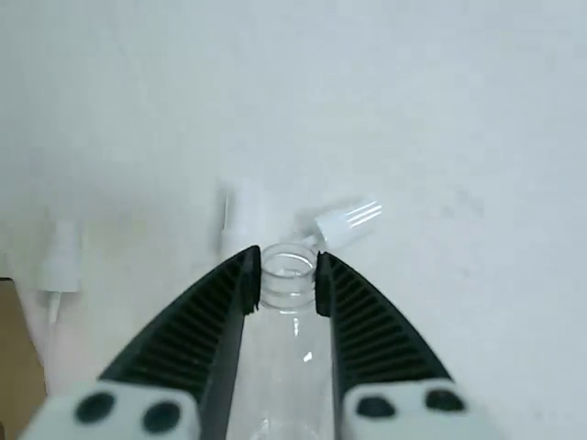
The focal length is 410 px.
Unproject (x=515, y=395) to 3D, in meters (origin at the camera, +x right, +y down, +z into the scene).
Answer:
(0.132, 0.109, 0.259)

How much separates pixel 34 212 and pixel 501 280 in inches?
11.36

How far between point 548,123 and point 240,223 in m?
0.211

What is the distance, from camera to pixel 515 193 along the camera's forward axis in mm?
268

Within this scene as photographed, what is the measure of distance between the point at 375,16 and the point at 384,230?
139 millimetres

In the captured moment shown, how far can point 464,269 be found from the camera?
0.262 m

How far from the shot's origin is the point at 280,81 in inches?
10.30

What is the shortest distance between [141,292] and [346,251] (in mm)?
126

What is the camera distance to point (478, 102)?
0.271m

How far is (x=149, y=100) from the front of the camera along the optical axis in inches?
10.01

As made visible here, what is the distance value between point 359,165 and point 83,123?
0.171 meters

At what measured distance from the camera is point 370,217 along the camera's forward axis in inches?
10.22

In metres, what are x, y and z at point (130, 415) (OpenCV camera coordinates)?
(-0.029, 0.033, 0.071)

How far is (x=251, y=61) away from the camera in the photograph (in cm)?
26.1

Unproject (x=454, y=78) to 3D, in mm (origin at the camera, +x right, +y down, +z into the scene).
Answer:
(99, -93, 271)

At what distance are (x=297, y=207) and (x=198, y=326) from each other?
0.160m

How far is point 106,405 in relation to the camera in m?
0.075

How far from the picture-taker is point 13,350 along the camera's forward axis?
0.219m
